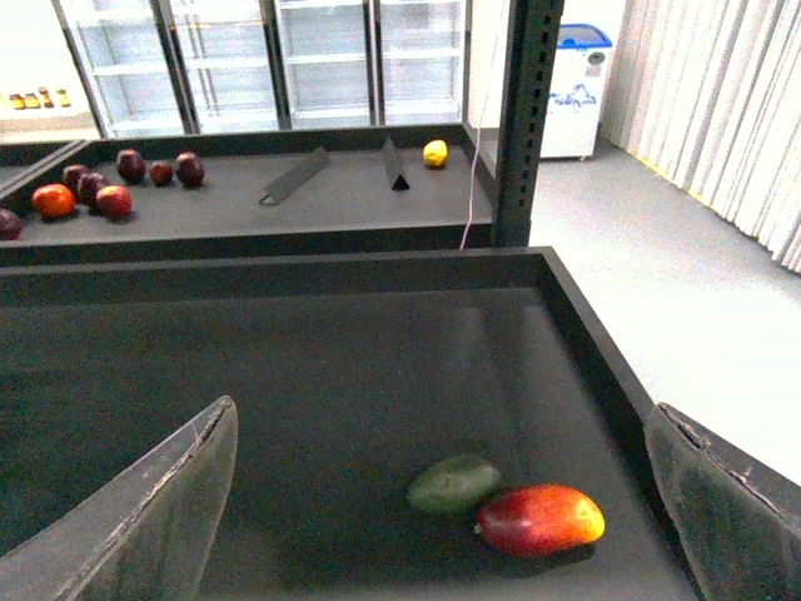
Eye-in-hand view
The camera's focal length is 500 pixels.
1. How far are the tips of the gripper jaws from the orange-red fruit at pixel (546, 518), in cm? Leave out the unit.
42.1
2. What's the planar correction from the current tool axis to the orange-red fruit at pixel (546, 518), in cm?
right by 12.7; down by 33.3
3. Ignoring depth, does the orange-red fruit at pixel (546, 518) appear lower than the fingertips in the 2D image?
yes
